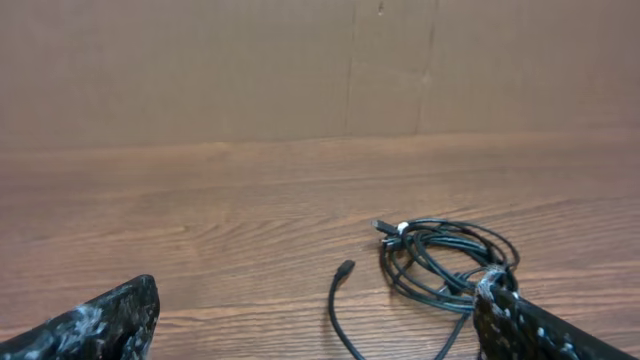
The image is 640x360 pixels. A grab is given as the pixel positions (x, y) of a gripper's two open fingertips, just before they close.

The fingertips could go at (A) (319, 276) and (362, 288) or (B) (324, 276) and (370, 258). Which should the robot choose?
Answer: A

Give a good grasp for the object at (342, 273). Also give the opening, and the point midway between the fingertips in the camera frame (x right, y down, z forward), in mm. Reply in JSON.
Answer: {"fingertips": [[324, 273], [354, 287]], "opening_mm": 33, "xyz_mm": [17, 96, 314]}

